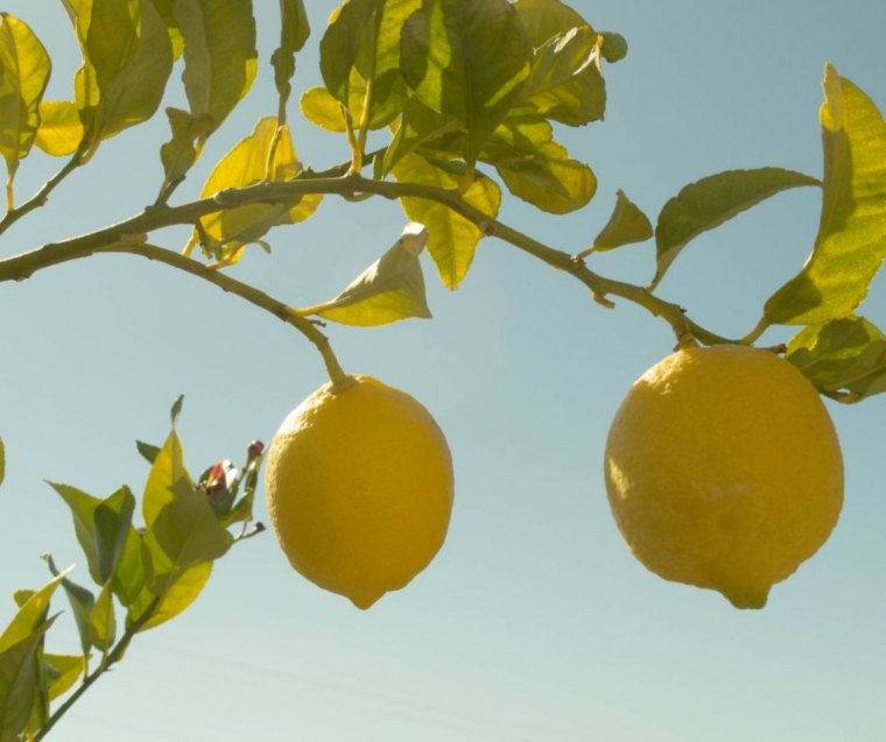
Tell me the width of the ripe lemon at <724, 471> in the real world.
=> 7.0cm
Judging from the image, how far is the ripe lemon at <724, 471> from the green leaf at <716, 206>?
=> 9.1cm
